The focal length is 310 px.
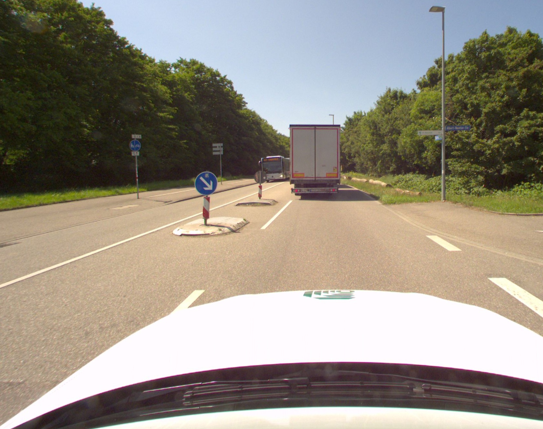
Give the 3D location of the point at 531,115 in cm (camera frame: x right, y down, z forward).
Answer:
(1179, -431, 1207)

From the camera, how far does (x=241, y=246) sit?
6653mm

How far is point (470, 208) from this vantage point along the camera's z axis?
32.7ft

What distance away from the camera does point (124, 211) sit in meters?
14.2

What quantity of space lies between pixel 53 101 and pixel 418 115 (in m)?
26.1

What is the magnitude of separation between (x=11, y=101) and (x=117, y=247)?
808 inches

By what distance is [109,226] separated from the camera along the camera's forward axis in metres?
10.6

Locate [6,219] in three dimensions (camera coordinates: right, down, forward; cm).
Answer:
(-864, 2, 1236)

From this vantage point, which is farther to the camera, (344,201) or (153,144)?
(153,144)

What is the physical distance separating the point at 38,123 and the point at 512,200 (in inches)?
1041

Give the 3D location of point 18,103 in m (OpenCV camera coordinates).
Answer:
(-14.63, -6.61, 20.70)

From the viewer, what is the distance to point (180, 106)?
4247 cm

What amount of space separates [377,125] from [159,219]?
31.1 meters

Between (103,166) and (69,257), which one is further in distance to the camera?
(103,166)

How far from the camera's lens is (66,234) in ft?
31.3

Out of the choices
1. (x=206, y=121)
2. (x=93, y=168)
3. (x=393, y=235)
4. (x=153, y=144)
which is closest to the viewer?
(x=393, y=235)

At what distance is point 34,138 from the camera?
73.9ft

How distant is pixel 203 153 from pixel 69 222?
40.4 meters

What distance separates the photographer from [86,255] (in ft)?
21.8

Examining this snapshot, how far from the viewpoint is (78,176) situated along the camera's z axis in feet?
103

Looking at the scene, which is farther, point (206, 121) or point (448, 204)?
point (206, 121)

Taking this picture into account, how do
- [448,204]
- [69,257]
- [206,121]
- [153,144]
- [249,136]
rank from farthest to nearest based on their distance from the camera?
[249,136] → [206,121] → [153,144] → [448,204] → [69,257]

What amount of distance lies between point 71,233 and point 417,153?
72.1 ft
